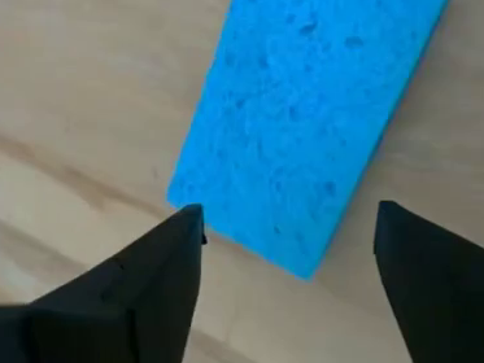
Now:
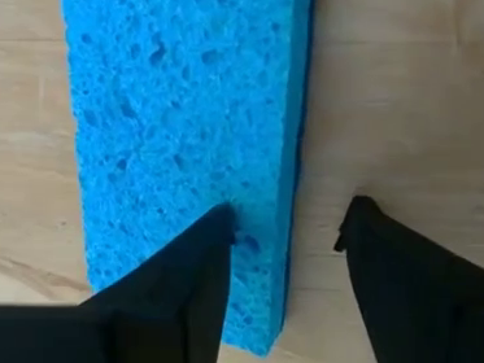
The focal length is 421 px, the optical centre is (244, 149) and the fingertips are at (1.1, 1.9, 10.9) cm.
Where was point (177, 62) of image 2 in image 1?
[322, 38]
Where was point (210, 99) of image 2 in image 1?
[339, 72]
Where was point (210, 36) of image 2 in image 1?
[359, 27]
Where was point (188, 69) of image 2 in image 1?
[330, 46]
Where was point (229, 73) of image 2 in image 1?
[362, 57]
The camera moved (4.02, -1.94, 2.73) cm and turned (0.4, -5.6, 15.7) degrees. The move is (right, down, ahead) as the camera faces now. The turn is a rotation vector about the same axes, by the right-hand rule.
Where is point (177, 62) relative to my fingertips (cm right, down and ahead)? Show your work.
Match in image 1: (322, 38)
Lens distortion: small
Without the rotation = (322, 38) rotated by (-0.4, 5.6, -15.7) degrees = (331, 16)
Parallax in x = 331 - 177 = 154 px
Pixels from centre = 331 - 244 = 87 px
Depth = (focal length * move right - pixels from centre * move ahead) / parallax = (421 * 4.02 - 87 * 2.73) / 154 = (1692.42 - 237.51) / 154 = 1454.91 / 154 = 9.4 cm
Right of the camera = (x - centre x) * depth / focal length = (177 - 244) * 9.4 / 421 = -1.5 cm
Down from the camera = (y - centre y) * depth / focal length = (62 - 149) * 9.4 / 421 = -1.9 cm
Offset = (right, down, depth) - fingertips = (-1.5, -1.9, 9.4) - (1.1, 1.9, 10.9) = (-2.6, -3.8, -1.5) cm
Between the fingers? no
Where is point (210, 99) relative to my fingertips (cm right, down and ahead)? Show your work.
Match in image 1: (339, 72)
Lens distortion: small
Without the rotation = (339, 72) rotated by (-0.4, 5.6, -15.7) degrees = (358, 44)
Parallax in x = 358 - 210 = 148 px
Pixels from centre = 358 - 244 = 114 px
Depth = (focal length * move right - pixels from centre * move ahead) / parallax = (421 * 4.02 - 114 * 2.73) / 148 = (1692.42 - 311.22) / 148 = 1381.2 / 148 = 9.3 cm
Right of the camera = (x - centre x) * depth / focal length = (210 - 244) * 9.3 / 421 = -0.8 cm
Down from the camera = (y - centre y) * depth / focal length = (99 - 149) * 9.3 / 421 = -1.1 cm
Offset = (right, down, depth) - fingertips = (-0.8, -1.1, 9.3) - (1.1, 1.9, 10.9) = (-1.9, -3.0, -1.6) cm
Between the fingers? no
